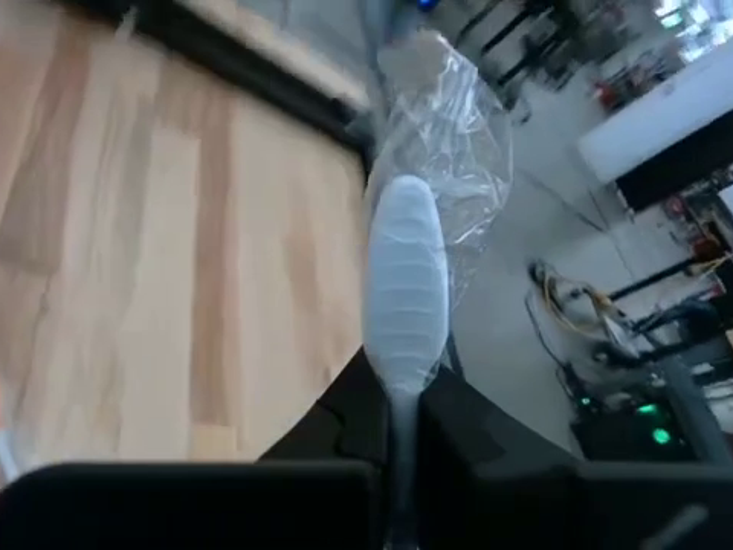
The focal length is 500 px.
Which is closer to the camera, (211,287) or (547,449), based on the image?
(547,449)

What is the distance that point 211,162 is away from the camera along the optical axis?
463mm

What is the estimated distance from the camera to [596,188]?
18.365 ft

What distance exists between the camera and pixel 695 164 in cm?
537.4

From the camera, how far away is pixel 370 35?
3366mm

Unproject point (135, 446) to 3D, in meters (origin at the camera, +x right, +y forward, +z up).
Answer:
(-0.141, 0.295, -0.105)

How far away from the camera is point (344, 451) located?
61 mm

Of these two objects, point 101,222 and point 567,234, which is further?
point 567,234

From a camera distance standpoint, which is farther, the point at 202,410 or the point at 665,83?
the point at 665,83

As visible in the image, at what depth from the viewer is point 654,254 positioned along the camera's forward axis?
5593 mm

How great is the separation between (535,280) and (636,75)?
359.5 centimetres

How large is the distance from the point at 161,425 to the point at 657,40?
6.377 meters

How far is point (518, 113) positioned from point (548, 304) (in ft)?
7.941

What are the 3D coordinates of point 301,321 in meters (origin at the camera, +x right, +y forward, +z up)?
(-0.059, 0.445, -0.042)

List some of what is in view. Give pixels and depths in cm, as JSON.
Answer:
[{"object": "wrapped toothbrush", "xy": [406, 298], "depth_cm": 8.7}]

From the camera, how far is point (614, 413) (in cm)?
258.2

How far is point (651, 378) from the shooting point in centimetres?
269.5

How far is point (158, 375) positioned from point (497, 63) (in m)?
5.178
